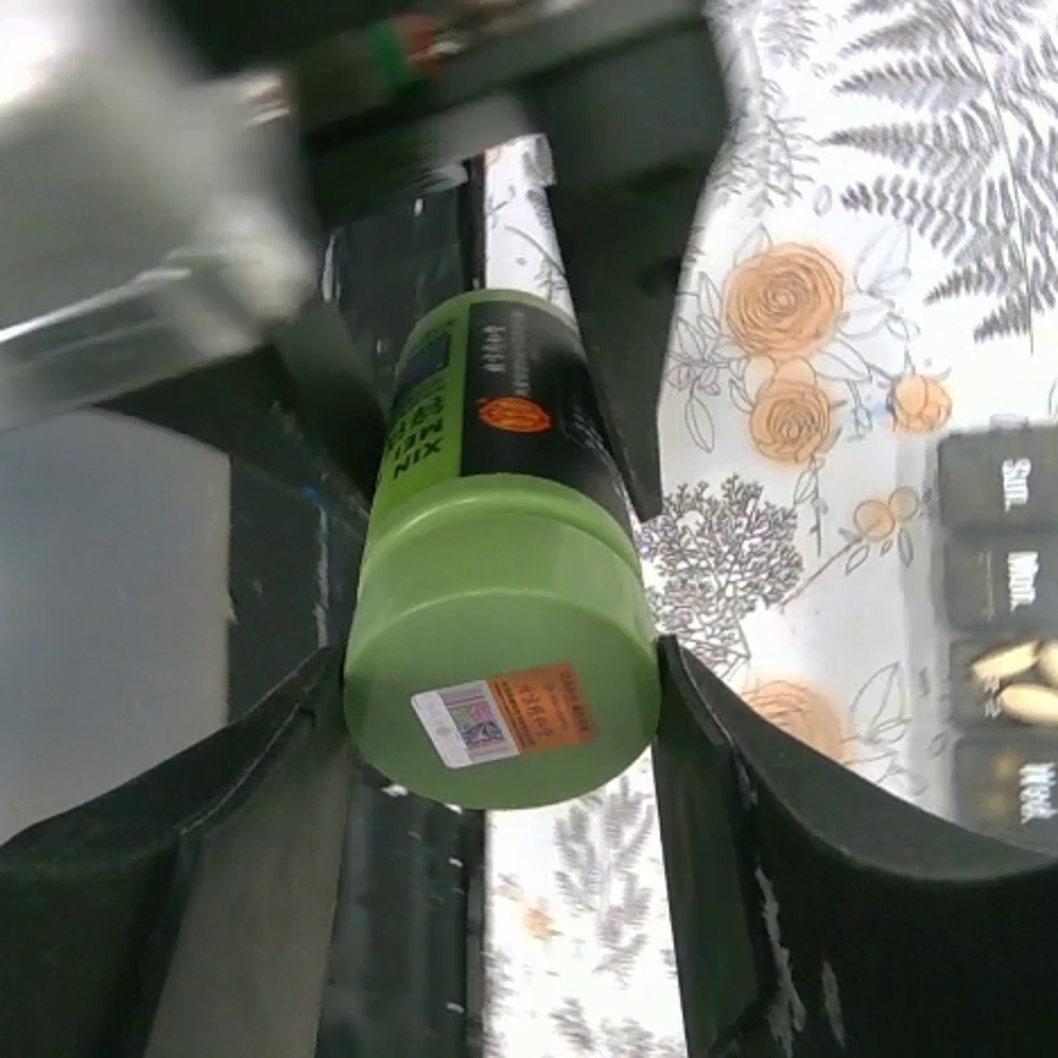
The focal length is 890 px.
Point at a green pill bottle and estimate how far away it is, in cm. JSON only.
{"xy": [503, 688], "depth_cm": 13.3}
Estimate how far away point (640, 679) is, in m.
0.133
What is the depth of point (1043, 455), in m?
0.241
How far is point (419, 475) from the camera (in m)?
0.151
